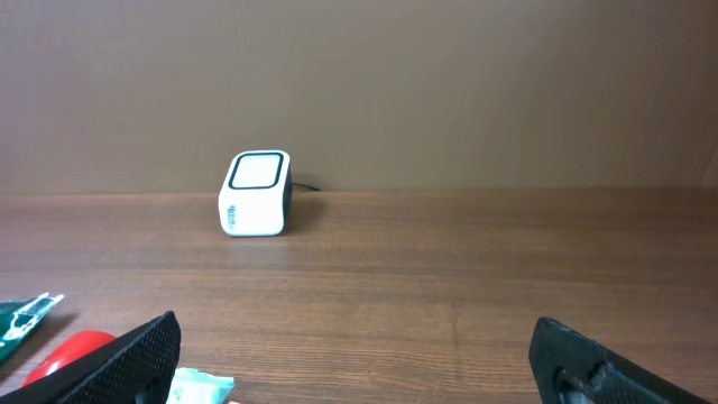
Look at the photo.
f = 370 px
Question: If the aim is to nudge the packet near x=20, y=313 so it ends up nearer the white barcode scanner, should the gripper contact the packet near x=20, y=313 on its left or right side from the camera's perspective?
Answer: left

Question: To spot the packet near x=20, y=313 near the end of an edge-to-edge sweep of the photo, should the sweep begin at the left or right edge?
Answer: right

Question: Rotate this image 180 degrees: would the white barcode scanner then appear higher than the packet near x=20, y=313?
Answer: no

